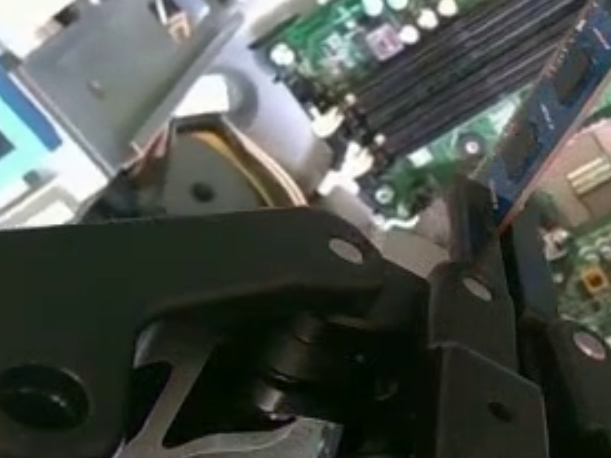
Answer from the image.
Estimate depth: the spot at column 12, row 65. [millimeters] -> Around 221mm
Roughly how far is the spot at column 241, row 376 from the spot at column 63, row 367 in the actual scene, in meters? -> Around 0.03m
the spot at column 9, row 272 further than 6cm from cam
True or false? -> True
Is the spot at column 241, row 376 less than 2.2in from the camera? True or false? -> False
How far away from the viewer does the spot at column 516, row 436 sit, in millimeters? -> Around 85mm
